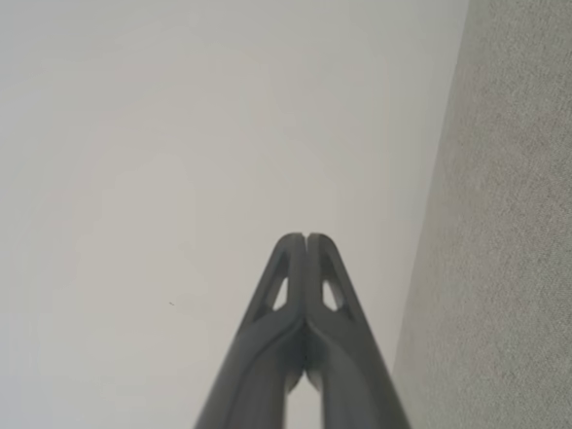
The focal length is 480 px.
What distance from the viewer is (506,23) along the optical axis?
0.263m

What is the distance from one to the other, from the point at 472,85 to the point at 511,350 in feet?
0.560

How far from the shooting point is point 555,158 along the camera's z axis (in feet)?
0.697

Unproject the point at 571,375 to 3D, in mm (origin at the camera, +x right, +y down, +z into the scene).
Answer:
(123, 69, 210)

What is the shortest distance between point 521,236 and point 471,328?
10.3 cm

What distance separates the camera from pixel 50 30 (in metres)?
0.455

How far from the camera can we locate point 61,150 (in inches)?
20.12

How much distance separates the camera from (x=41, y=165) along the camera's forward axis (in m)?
0.518

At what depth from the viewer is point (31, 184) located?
52.6cm

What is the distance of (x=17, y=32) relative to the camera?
0.455 m

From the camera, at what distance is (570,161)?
0.202m

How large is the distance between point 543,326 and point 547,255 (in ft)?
0.113

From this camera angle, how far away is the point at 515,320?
258mm

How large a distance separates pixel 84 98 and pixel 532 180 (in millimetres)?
427

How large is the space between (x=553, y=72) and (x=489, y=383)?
18.7cm

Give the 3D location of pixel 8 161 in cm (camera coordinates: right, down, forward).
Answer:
(-29.4, -5.6, 51.4)

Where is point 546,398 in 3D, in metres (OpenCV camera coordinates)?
(0.122, 0.086, 0.231)
